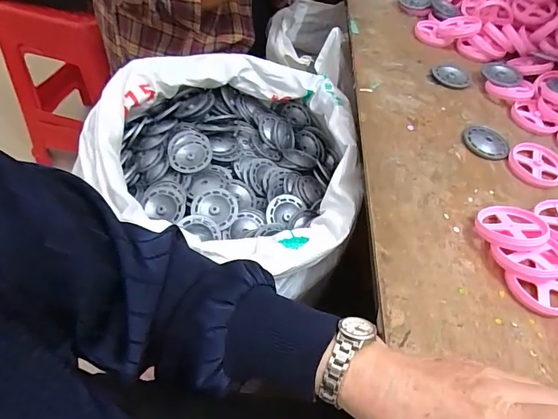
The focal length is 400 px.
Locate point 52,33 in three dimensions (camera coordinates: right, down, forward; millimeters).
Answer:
(-570, -445, 1066)

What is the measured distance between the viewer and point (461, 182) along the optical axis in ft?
1.41

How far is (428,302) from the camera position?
332 millimetres

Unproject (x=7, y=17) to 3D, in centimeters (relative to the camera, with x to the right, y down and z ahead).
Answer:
(-67.0, -47.5, 105.4)

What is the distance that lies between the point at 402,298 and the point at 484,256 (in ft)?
0.33

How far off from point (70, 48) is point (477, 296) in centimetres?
113.7

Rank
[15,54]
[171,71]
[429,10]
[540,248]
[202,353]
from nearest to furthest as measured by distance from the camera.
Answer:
[202,353] → [540,248] → [171,71] → [429,10] → [15,54]

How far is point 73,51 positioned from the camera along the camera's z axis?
3.542ft

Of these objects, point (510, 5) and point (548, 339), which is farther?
point (510, 5)

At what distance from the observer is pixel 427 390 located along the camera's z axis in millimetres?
232

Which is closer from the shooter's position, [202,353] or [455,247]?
[202,353]

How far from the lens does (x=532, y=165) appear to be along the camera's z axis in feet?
1.46

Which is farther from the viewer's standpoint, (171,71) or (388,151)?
(171,71)

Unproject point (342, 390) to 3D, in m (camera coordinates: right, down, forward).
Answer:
(0.041, 0.115, 0.251)

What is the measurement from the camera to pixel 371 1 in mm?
731

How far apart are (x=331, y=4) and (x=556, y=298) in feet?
2.64

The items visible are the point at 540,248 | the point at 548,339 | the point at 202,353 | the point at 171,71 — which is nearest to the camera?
the point at 202,353

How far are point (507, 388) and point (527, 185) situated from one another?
0.952 ft

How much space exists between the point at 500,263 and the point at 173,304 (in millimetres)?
286

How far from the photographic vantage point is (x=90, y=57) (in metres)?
1.10

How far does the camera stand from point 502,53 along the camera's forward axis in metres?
0.61

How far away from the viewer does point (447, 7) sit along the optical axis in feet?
2.23

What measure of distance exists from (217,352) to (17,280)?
12.8 centimetres
